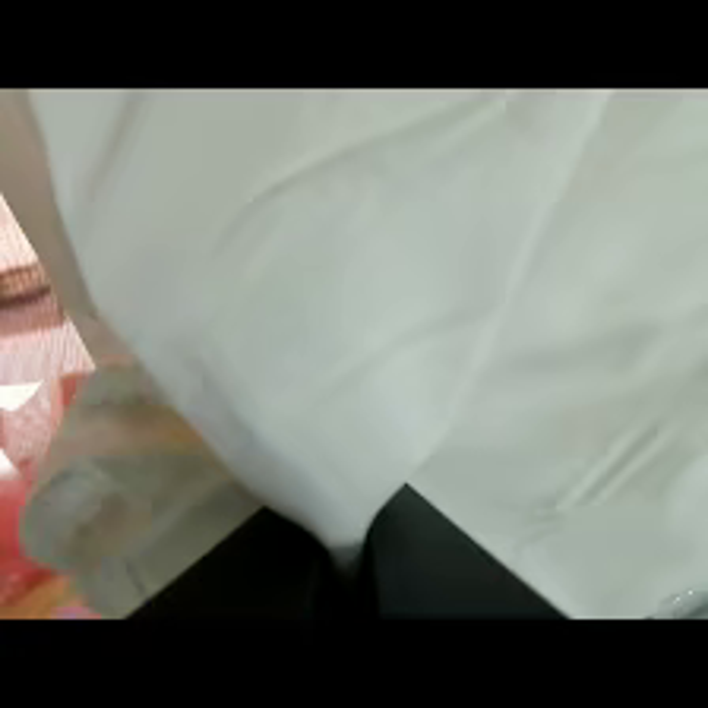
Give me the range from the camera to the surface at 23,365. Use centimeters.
15.1 cm, roughly.
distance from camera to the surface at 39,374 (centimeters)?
Roughly 15.3 cm from the viewpoint.
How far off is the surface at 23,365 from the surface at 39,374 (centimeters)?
Approximately 0.4 cm.
